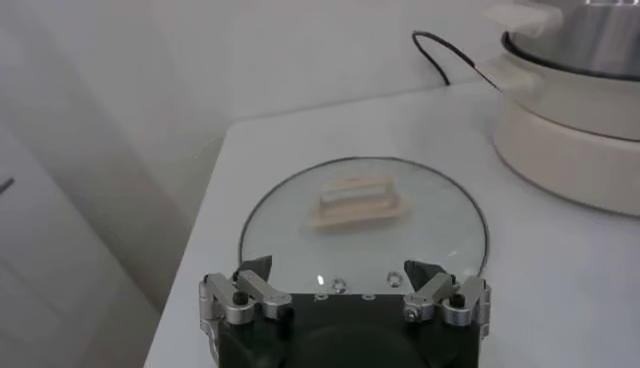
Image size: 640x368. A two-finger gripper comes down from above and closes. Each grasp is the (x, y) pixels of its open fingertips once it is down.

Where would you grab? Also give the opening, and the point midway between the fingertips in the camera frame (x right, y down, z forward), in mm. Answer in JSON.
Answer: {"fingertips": [[384, 296], [402, 269]], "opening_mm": 36, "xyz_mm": [70, 94, 319]}

